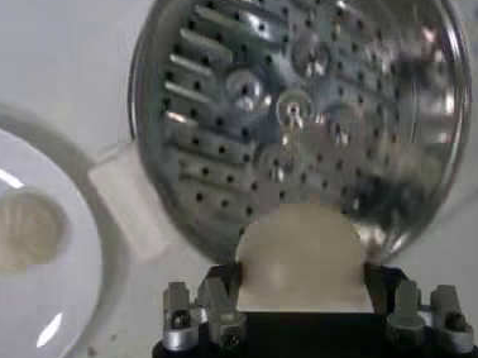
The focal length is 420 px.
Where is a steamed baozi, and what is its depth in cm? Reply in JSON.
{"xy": [17, 230], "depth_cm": 44.4}
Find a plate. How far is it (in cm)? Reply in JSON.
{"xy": [17, 316], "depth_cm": 46.1}
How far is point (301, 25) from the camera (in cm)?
37.3
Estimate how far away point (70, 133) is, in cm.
45.3
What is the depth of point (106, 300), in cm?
49.7
